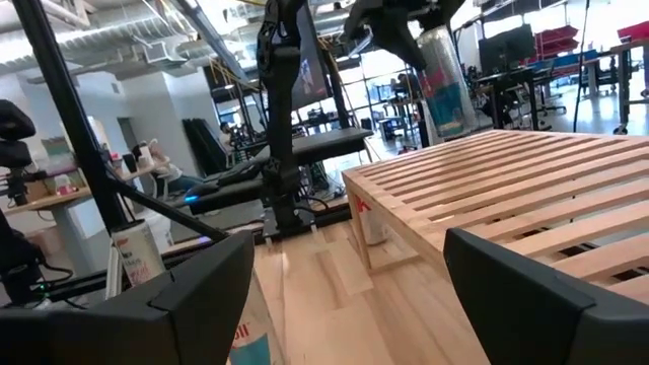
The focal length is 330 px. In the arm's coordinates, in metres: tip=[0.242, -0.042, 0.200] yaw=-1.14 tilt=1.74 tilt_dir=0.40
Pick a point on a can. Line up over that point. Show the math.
Can: at (437, 86)
Where the gripper would land: below the picture
Error right in the picture ≈ 0.150 m
Error up in the picture ≈ 0.332 m
Picture right, in the arm's axes = (cos(yaw), sin(yaw)) = (cos(-1.14), sin(-1.14)) = (0.418, -0.909)
Picture up, in the arm's axes = (-sin(yaw), cos(yaw)) = (0.909, 0.418)
Move = error right · picture right + error up · picture up = 0.150 · (0.418, -0.909) + 0.332 · (0.909, 0.418) = (0.364, 0.002) m
Goal = tip + move = (0.242, -0.042) + (0.364, 0.002) = (0.606, -0.040) m
Length of the move = √(0.364² + 0.002²) = 0.364 m
Lined up before the move (within 0.02 m)? 0.364 ≥ 0.02, so no
